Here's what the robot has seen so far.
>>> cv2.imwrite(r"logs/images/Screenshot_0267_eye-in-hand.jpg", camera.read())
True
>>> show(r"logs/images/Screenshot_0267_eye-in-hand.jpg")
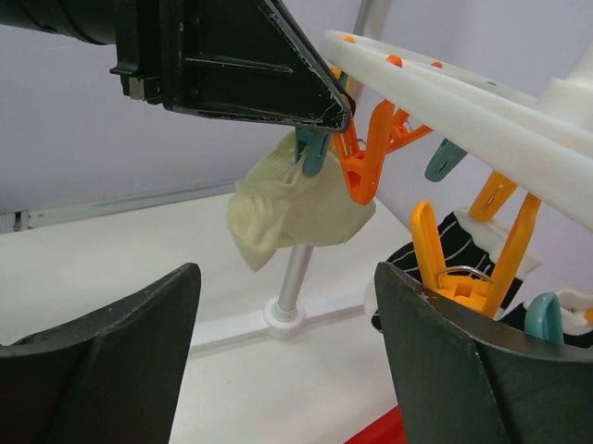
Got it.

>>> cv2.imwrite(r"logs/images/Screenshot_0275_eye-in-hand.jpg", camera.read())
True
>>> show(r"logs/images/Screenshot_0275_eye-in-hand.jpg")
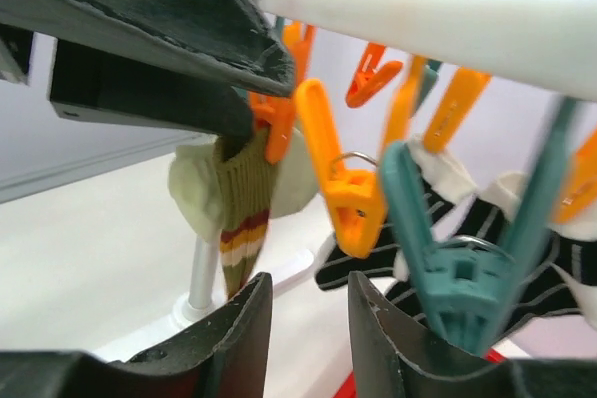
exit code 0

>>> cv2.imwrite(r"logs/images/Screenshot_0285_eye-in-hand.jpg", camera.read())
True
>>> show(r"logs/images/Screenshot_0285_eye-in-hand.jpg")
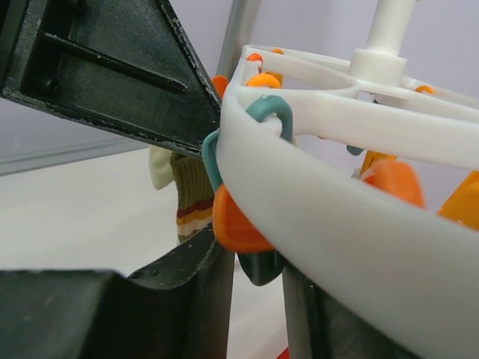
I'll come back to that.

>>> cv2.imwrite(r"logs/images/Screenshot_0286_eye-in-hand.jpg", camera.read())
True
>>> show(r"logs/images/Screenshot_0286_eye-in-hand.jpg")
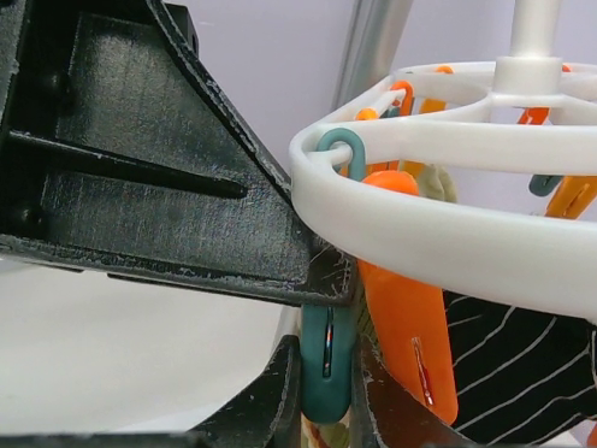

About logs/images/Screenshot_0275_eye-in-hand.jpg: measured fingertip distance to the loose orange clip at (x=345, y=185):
0.04 m.
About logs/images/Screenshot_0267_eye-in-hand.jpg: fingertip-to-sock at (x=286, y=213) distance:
0.09 m.
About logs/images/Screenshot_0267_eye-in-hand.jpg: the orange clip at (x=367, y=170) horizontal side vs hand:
Right.
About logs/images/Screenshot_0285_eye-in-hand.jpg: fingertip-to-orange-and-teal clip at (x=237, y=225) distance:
0.06 m.
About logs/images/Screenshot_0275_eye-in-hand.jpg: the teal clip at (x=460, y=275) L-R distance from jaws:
Right by 0.04 m.
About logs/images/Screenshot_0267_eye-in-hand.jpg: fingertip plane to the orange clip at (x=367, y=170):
0.06 m.
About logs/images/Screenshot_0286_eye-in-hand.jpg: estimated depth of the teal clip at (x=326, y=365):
0.12 m.
